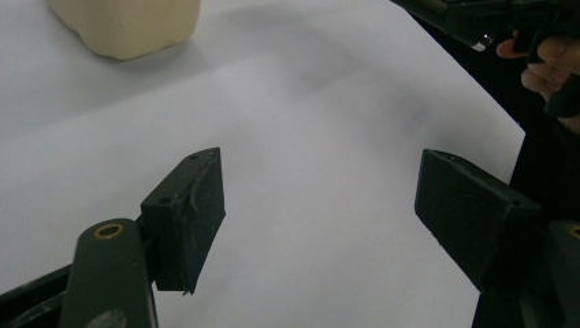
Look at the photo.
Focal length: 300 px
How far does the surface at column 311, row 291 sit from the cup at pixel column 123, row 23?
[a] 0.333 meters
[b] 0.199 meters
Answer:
[b] 0.199 meters
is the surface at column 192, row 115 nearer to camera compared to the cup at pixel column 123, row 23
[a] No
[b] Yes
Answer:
[a] No
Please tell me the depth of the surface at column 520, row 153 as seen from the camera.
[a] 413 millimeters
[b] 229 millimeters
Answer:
[a] 413 millimeters
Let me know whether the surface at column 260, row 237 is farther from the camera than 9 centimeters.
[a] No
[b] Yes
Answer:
[b] Yes
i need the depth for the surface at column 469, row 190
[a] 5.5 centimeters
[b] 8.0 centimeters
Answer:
[b] 8.0 centimeters
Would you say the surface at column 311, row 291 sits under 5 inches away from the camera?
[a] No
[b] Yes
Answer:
[a] No
